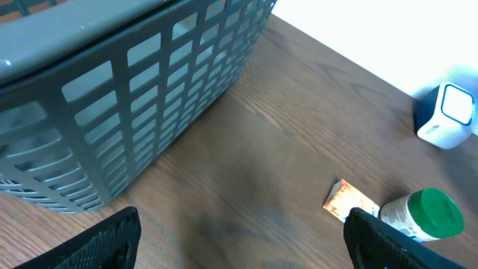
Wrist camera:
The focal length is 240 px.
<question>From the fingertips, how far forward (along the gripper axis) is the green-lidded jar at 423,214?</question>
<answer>about 18 cm</answer>
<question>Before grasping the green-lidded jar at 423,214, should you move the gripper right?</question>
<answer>yep</answer>
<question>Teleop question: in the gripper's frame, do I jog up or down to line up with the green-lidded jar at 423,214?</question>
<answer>down</answer>
